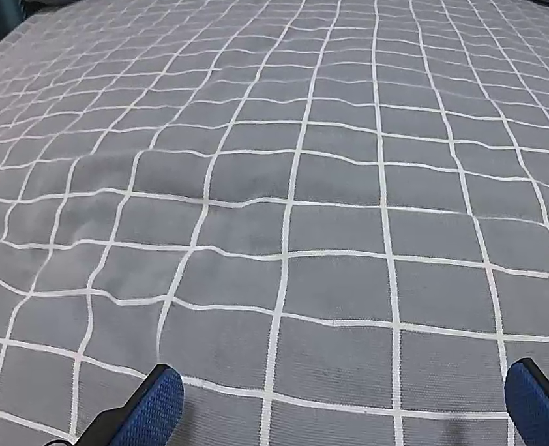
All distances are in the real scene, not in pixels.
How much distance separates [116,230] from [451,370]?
183 mm

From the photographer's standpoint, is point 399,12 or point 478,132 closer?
point 478,132

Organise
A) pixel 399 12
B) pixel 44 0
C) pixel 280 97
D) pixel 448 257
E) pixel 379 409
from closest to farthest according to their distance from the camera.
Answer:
pixel 379 409 < pixel 448 257 < pixel 280 97 < pixel 399 12 < pixel 44 0

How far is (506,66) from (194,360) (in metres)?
0.401

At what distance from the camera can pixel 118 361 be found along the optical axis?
0.517 feet

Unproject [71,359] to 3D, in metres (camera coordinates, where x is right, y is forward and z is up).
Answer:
(-0.095, 0.159, -0.058)

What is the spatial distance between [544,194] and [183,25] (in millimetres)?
453

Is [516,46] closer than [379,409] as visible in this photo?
No

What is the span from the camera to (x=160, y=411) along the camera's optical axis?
0.327 feet

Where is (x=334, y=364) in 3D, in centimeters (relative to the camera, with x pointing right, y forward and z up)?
(2.3, 14.8, -5.5)

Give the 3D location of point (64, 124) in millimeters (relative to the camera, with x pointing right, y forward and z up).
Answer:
(-184, 307, 87)

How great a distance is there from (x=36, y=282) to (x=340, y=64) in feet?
0.963

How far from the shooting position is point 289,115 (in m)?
0.273

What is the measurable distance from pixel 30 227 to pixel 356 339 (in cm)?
21.0

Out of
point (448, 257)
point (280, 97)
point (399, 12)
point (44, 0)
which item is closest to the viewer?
point (448, 257)

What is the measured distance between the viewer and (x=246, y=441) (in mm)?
127

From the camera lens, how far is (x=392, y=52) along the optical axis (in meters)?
0.358

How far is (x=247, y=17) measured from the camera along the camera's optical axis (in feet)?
1.526

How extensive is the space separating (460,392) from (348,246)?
0.282 feet

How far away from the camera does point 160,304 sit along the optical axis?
0.173 meters

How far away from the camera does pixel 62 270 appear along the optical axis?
0.198m

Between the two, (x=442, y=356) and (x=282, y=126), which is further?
(x=282, y=126)

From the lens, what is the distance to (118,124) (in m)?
0.290
